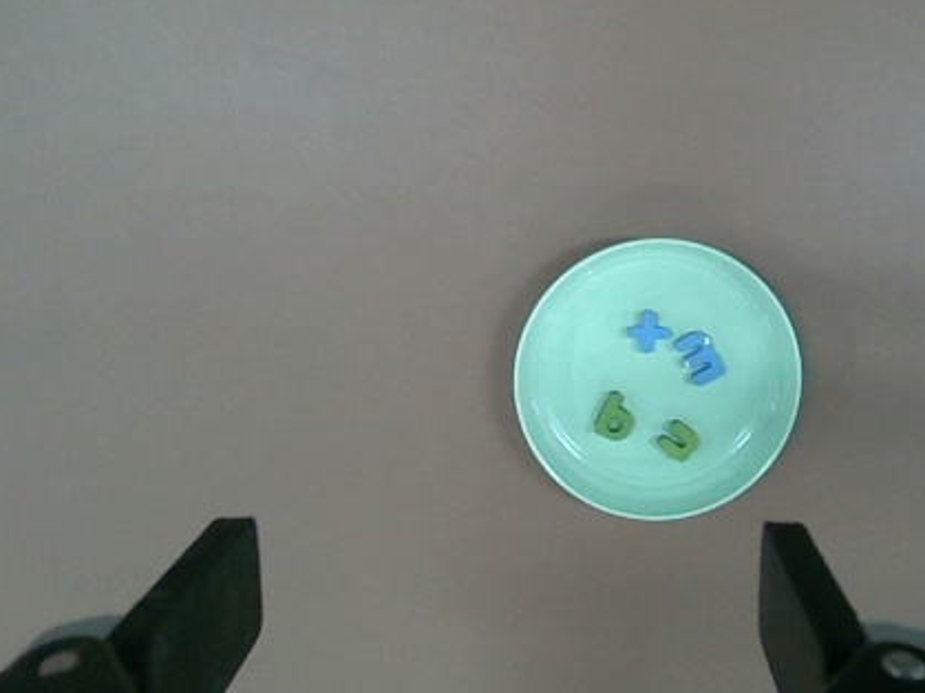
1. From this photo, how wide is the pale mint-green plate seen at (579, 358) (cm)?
20.1 cm
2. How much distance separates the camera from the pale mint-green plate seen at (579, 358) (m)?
0.614 m
